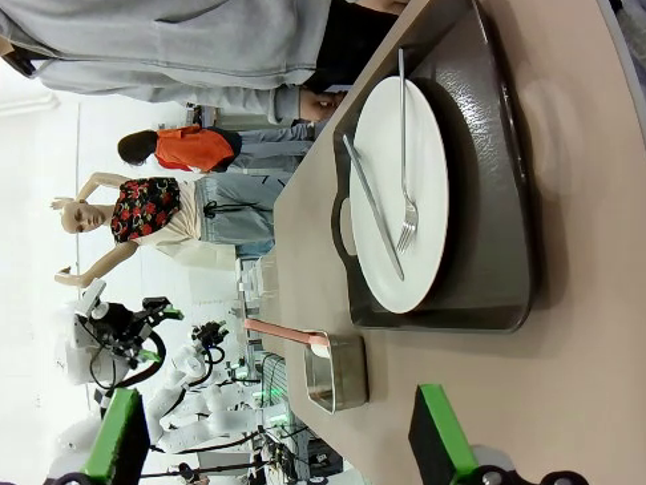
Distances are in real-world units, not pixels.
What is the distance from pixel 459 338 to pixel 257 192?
5.332 ft

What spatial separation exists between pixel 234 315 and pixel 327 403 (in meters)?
3.731

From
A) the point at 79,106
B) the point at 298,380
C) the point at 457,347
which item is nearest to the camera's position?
the point at 457,347

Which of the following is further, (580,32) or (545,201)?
(545,201)

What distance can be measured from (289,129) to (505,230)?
4180 millimetres

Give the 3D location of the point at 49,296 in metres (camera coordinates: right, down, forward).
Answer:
(-2.458, 0.471, 3.851)

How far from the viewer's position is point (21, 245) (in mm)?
3839

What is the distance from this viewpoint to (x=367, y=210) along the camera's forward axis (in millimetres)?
619

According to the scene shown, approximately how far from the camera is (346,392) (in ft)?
2.204

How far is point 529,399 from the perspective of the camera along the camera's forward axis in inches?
13.56

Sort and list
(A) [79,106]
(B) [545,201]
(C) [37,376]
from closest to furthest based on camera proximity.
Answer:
(B) [545,201], (C) [37,376], (A) [79,106]

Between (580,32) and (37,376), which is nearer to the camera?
(580,32)

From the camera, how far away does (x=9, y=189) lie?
388.6 centimetres

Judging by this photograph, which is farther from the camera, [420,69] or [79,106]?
[79,106]

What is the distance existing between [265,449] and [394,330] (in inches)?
90.69

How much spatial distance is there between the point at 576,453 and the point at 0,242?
4700 millimetres

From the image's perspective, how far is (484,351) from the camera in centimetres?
41.0

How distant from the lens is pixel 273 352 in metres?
2.673

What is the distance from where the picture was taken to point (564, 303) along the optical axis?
1.014ft

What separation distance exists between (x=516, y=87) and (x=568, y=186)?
0.313ft

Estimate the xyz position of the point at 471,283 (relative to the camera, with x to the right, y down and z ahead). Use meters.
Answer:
(0.134, 0.036, 0.422)

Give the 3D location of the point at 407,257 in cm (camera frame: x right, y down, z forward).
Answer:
(9.3, 1.6, 52.5)

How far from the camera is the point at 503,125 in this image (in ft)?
1.115
